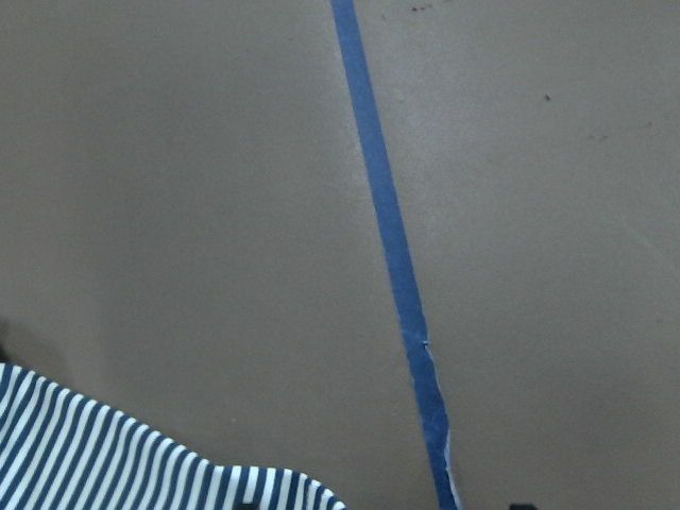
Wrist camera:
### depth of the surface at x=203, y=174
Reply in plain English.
It's 22.0 cm away.

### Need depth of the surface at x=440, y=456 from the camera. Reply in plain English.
Estimated at 18.2 cm.

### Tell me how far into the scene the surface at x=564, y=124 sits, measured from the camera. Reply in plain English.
The camera is 20.7 cm from the surface at x=564, y=124.

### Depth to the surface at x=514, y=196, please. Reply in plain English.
I'd say 20.2 cm.

